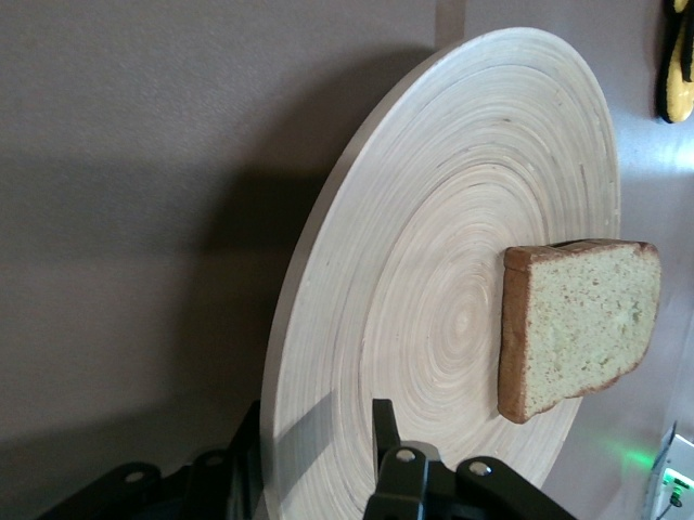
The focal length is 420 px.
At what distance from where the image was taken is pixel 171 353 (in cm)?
14.7

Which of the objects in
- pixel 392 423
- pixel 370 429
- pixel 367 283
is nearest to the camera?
pixel 392 423

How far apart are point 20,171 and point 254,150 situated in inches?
2.73

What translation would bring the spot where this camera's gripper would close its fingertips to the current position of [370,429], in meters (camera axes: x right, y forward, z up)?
(0.020, 0.028, -0.014)

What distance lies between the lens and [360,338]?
0.18 m

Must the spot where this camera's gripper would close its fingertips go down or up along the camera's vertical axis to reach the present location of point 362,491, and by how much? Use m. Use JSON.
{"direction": "down", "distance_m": 0.041}

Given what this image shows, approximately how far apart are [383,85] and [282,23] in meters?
0.06

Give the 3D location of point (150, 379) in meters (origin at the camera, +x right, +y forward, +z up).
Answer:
(-0.069, 0.143, -0.040)

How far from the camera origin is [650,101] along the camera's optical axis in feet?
1.41

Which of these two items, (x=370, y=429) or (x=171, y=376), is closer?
(x=171, y=376)

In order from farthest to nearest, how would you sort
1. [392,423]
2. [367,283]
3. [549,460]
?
[549,460] → [367,283] → [392,423]

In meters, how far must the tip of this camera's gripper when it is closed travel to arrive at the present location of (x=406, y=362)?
0.06

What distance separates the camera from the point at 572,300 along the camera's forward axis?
0.27 meters

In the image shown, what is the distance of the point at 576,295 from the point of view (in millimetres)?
271

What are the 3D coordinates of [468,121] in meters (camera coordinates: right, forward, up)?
(0.052, 0.184, 0.063)

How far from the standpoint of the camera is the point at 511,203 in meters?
0.25

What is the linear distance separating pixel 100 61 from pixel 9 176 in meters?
0.04

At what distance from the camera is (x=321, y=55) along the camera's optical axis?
0.16 m

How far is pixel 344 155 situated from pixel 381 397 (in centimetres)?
11.7

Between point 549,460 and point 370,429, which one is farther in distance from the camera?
point 549,460

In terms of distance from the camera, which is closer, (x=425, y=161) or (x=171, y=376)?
(x=171, y=376)

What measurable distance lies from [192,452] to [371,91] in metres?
0.17

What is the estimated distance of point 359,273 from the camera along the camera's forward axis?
0.520ft

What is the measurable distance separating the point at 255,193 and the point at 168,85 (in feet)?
0.15

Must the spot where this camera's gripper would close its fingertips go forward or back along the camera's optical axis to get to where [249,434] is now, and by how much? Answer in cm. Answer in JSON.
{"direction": "back", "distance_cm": 3.0}

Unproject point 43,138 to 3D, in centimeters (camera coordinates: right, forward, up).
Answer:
(-8.2, 11.1, 3.4)

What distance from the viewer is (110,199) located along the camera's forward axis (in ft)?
0.41
